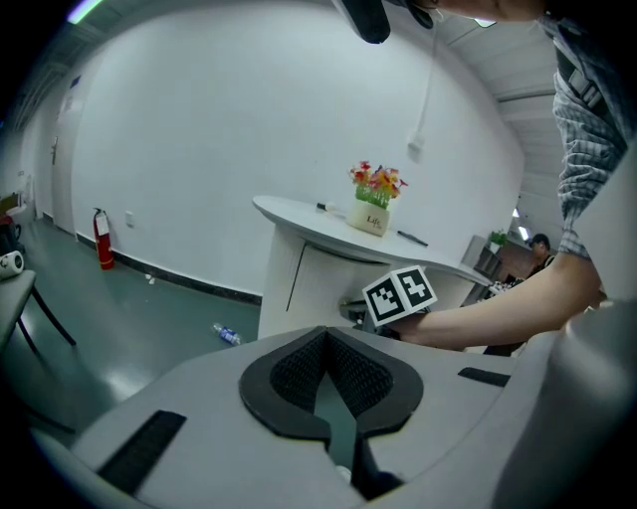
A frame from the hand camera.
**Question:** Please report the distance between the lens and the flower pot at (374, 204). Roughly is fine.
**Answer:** 383 millimeters

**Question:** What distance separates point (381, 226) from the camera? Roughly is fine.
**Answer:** 400 millimeters

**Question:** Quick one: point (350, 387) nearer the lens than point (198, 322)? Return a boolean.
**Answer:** True

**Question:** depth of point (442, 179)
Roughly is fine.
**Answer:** 802 millimeters

